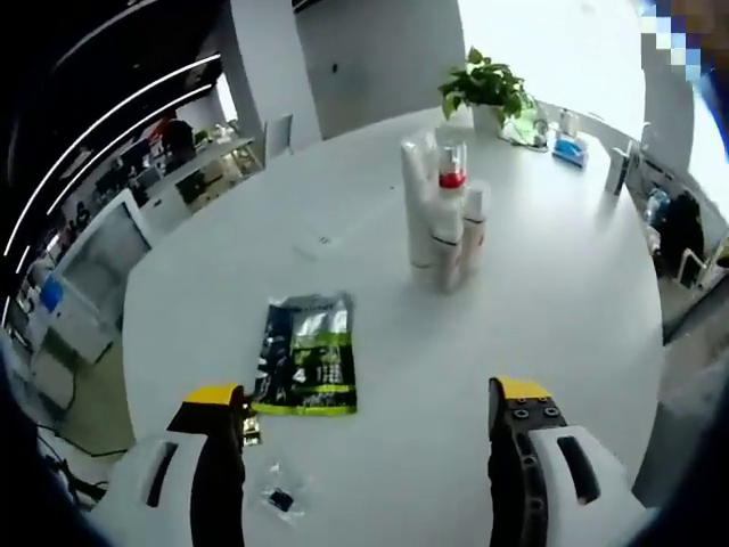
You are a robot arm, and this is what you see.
The big round table near (x=547, y=307) and the leafy potted plant near (x=488, y=89) differ in depth, and the closer of them is the big round table.
The spot at pixel (x=285, y=145) has a depth from the camera of 59.8 in.
In this image, the spot at pixel (x=353, y=99) is behind the spot at pixel (x=468, y=153) by roughly 73.5 in.
In this image, the depth of the spot at pixel (x=400, y=96) is roughly 84.6 in.
Relative to the camera, the spot at pixel (x=224, y=147) sits at a depth of 74.9 in.
